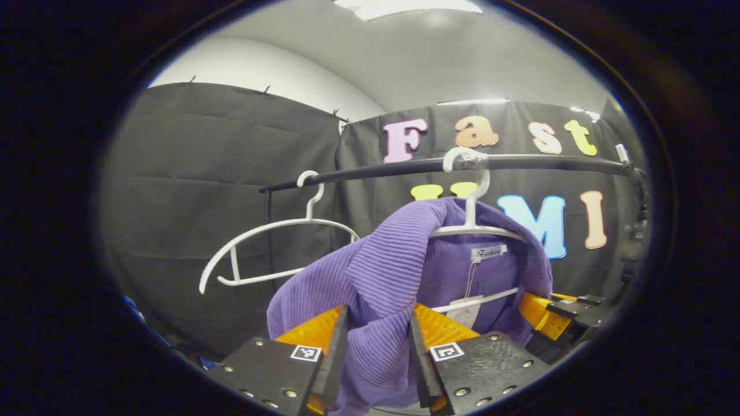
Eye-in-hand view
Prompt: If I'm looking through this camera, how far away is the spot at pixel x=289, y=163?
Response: 95 centimeters.

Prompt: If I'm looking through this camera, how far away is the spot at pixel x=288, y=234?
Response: 89 centimeters.

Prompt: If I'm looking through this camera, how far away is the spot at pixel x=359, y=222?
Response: 97 centimeters.

